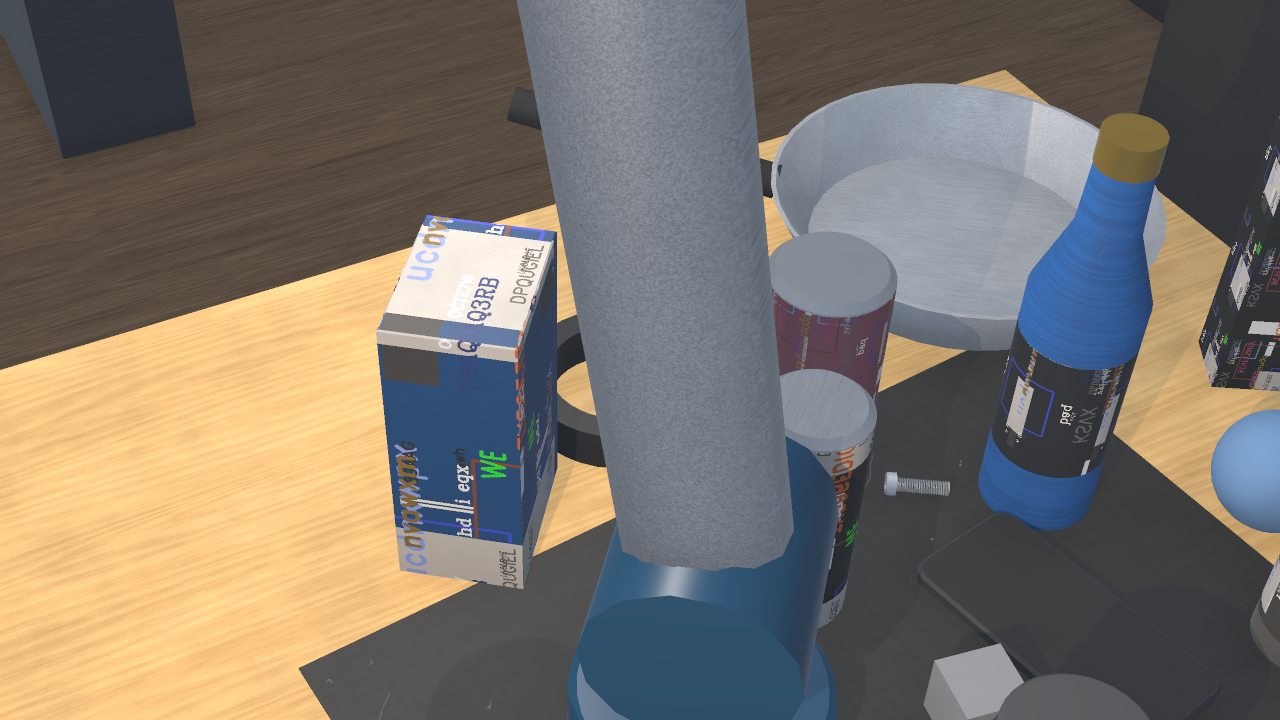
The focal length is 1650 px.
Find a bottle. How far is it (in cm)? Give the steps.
Pixel: (1077, 339)
Edge pixels: (1022, 302), (1142, 339)
Size in the image = sqrt((1142 - 1022)**2 + (339 - 302)**2) = 126 px
Real size ~ 5.8 cm
Distance = focal length * real size / size in the image = 1650 * 5.8 / 126 = 76.0 cm
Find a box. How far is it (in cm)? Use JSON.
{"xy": [471, 398], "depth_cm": 74.0}
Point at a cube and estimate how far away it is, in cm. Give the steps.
Pixel: (971, 684)
Edge pixels: (924, 700), (1019, 675)
Size in the image = sqrt((1019 - 924)**2 + (700 - 675)**2) = 98 px
Real size ~ 4.6 cm
Distance = focal length * real size / size in the image = 1650 * 4.6 / 98 = 77.4 cm
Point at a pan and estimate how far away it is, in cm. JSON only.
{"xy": [937, 196], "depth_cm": 107.3}
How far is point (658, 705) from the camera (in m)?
0.677
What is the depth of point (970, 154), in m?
1.103
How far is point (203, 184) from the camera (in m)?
2.243
